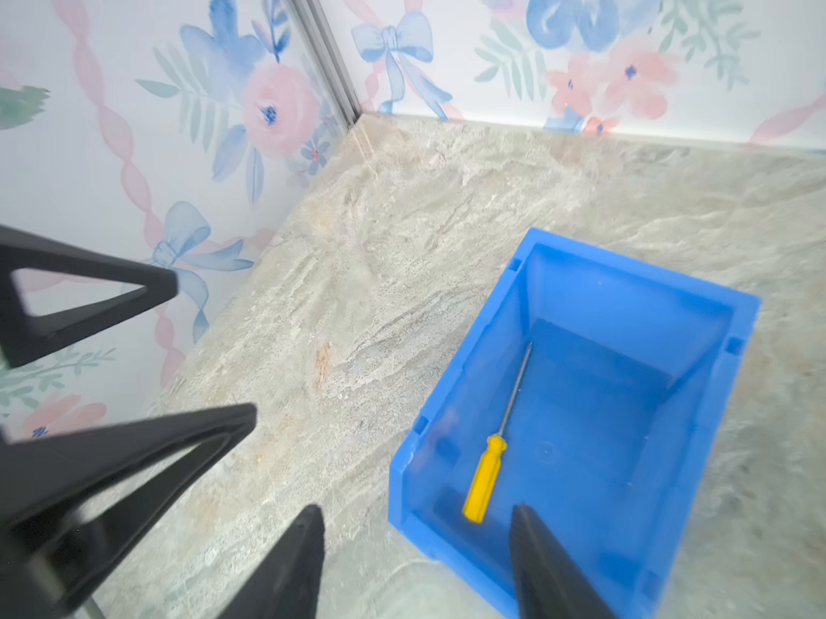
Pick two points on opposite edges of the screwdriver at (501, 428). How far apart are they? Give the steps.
Real span ≈ 16.4 cm
Opposite edges: (470, 520), (530, 343)
Span in pixels = √((530 - 470)² + (520 - 343)²) = 187 px
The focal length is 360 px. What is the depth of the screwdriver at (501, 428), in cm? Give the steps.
Distance = focal length · real span / span in pixels = 360 · 16.4 / 187 = 31.6 cm
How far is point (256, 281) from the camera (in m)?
0.52
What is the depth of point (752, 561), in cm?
25.1
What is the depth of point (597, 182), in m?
0.44
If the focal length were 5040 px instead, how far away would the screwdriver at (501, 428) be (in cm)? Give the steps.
Distance = focal length · real span / span in pixels = 5040 · 16.4 / 187 = 442.0 cm
